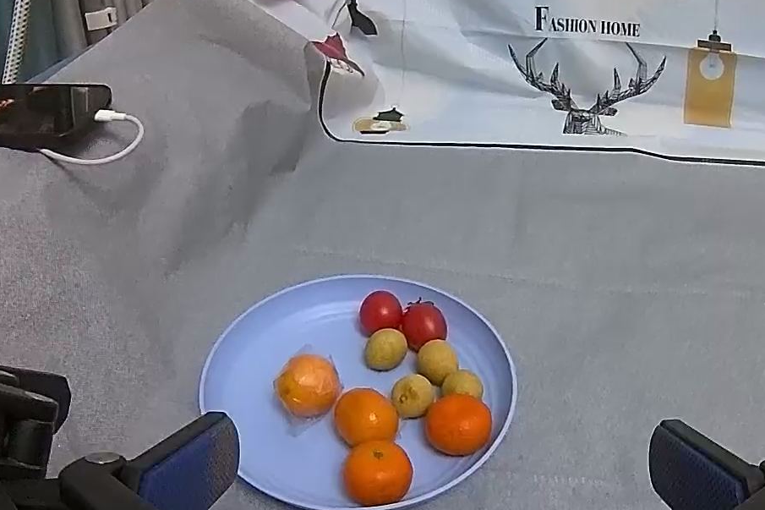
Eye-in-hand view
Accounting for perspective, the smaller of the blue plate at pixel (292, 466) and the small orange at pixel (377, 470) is the small orange.
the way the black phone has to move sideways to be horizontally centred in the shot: right.
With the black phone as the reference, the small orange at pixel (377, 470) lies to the right in the picture.
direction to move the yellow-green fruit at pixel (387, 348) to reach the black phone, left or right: left
